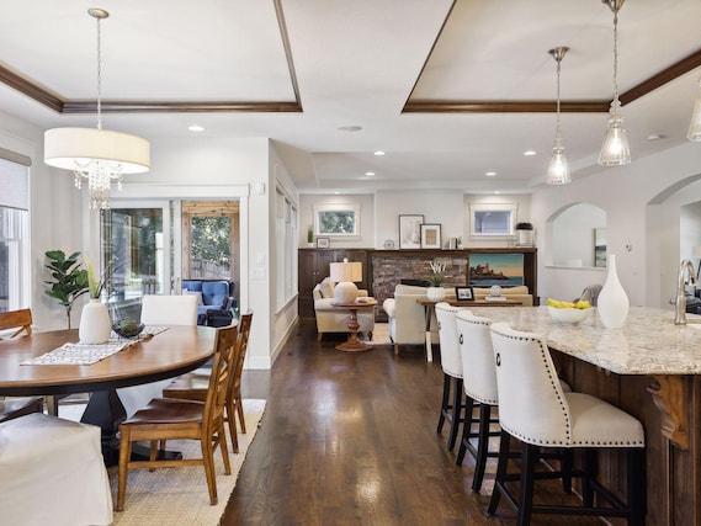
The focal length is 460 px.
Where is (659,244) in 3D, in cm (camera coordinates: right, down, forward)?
(446, -27, 683)

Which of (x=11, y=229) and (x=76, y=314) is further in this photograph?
(x=76, y=314)

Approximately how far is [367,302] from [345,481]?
3993 mm

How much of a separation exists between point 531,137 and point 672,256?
317 centimetres

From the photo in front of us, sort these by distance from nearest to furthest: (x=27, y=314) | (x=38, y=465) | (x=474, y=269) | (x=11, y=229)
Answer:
(x=38, y=465) < (x=27, y=314) < (x=11, y=229) < (x=474, y=269)

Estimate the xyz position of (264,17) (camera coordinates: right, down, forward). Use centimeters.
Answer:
(-53, -150, 282)

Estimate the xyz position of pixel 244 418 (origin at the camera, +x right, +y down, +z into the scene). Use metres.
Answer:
(-0.78, 1.14, 3.36)

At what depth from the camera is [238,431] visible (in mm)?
3279

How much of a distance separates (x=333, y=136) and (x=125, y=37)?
2562 mm

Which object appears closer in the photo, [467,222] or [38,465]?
[38,465]

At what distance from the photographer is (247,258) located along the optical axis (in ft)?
16.9

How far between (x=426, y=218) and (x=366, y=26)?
7.36 metres

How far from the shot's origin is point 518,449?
9.63ft

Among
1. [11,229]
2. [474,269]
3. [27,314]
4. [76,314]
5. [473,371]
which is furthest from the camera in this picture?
[474,269]

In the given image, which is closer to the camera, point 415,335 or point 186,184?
point 186,184

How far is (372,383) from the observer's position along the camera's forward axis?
4.60 metres

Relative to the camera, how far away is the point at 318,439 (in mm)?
3174

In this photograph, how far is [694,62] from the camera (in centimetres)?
356

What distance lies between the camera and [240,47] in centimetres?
320

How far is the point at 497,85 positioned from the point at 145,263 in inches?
167

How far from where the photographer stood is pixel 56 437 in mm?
1937

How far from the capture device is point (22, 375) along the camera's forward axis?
6.66 ft

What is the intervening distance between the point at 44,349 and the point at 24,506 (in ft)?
3.42
